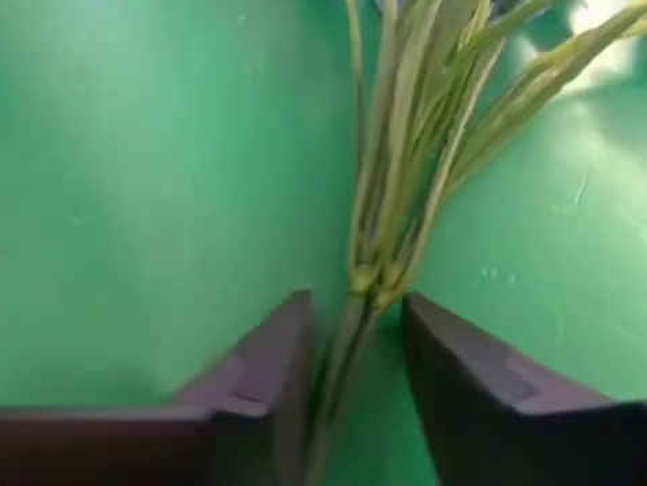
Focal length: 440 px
Q1. How far is the spot at pixel (34, 144) from me, looking through this camera? I need it in cm. A rough figure will do. Digits only.
A1. 12

Q2. Give me the range from the camera to the spot at pixel (385, 356). I need it in cm. A rough figure will do. Digits only.
A2. 10

Q3. Let me know the depth of the spot at pixel (498, 277). I need it in cm. A rough figure will do. Digits only.
A3. 11

Q4. Can you tell if the spot at pixel (73, 401) is more than 18 centimetres away from the camera?
A4. no

Q5. depth from camera for the spot at pixel (467, 71)
I need it in cm. A rough figure will do. Digits only.
A5. 11

Q6. Please report the distance between the lens and the spot at pixel (547, 227). I need it in cm. A rough figure will do. Digits only.
A6. 12

Q7. distance from camera to the spot at pixel (370, 249)? I need it in cm. A rough figure will do. Digits only.
A7. 10

